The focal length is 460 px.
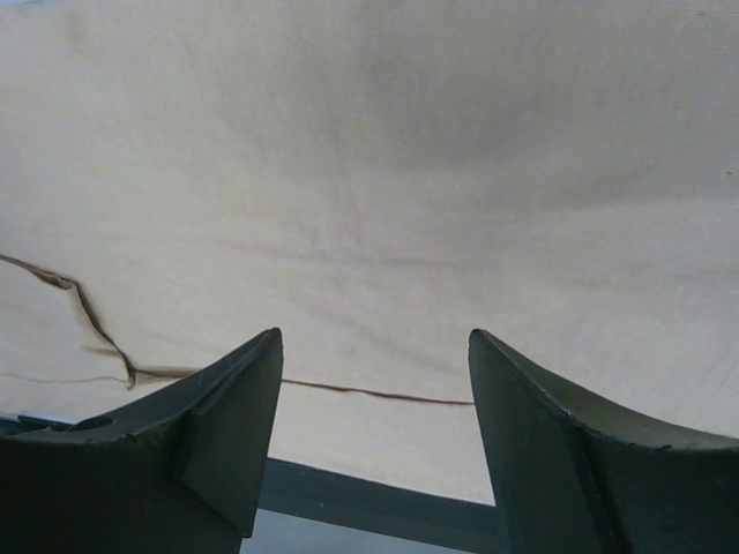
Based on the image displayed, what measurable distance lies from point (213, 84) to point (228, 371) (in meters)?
0.127

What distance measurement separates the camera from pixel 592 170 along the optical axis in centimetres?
16.3

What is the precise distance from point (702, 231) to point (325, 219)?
0.152 meters

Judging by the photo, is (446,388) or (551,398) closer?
(551,398)

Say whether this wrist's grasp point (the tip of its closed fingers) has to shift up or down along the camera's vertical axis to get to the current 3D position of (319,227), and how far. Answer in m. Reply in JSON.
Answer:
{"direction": "up", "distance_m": 0.044}

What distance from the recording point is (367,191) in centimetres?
19.3

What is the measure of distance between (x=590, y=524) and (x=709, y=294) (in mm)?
161

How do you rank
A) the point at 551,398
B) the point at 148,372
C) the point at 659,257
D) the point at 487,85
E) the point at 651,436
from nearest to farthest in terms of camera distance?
the point at 651,436 → the point at 551,398 → the point at 487,85 → the point at 659,257 → the point at 148,372

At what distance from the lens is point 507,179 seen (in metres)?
0.174

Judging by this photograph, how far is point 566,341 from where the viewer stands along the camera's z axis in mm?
222

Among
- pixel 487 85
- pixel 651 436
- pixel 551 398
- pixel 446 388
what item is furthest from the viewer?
pixel 446 388

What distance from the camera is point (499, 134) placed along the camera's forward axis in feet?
0.535

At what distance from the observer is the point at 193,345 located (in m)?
0.313

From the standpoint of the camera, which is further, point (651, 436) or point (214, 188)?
point (214, 188)

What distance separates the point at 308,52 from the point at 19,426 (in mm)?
589

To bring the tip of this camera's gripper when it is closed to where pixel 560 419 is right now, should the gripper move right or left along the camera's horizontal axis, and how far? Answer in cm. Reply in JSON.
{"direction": "right", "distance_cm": 3.2}

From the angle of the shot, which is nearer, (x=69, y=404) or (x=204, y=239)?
(x=204, y=239)

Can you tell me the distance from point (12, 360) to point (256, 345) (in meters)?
0.417

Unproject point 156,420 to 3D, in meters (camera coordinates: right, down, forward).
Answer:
(-0.037, 0.023, 0.074)

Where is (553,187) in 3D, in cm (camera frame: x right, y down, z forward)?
(6.6, -3.7, 17.1)

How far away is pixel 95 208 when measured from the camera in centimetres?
24.3

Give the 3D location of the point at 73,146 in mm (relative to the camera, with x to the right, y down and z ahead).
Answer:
(-148, -67, 218)

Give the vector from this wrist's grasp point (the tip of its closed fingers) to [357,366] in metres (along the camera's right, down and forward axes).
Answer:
(-0.012, 0.033, 0.130)

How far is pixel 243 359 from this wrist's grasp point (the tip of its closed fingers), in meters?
0.049

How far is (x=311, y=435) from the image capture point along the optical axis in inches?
14.07

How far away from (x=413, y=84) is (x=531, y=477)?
130mm

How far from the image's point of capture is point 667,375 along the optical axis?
0.220 meters
